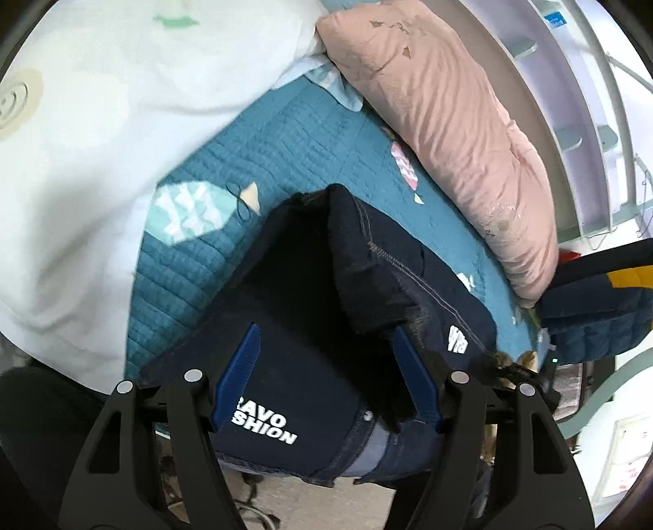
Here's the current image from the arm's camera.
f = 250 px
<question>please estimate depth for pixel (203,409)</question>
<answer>61 millimeters.</answer>
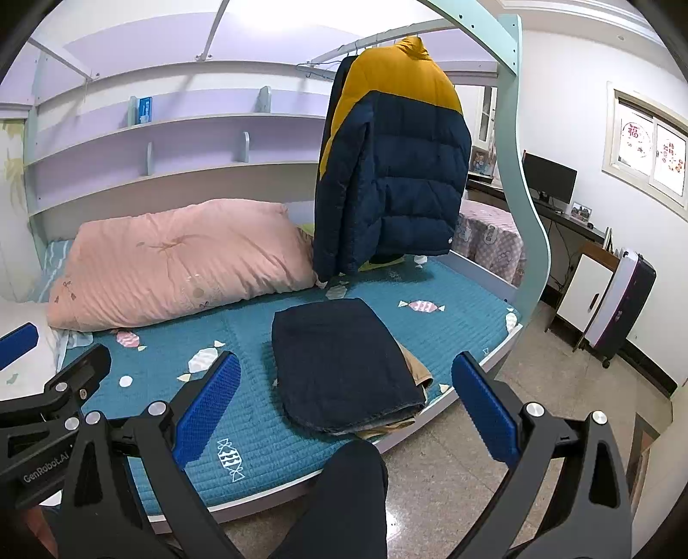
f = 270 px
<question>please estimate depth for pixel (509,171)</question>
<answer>799 millimeters.</answer>
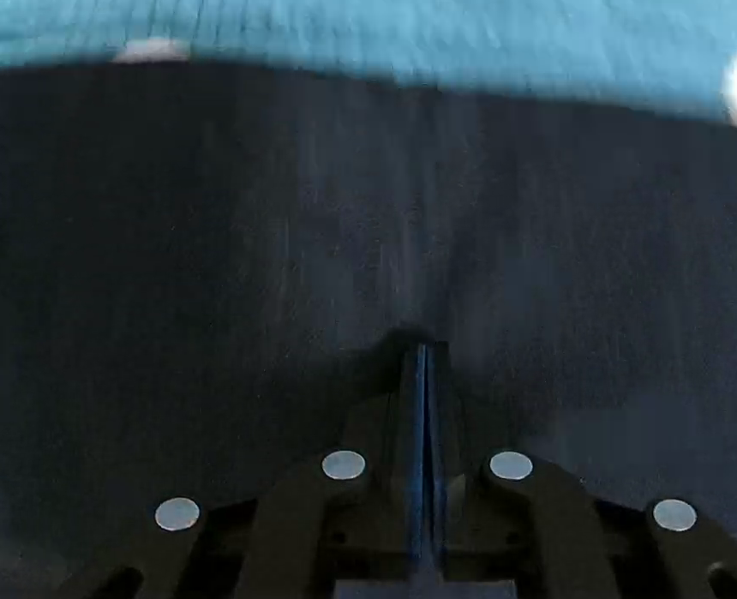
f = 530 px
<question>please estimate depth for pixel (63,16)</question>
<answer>137 millimeters.</answer>
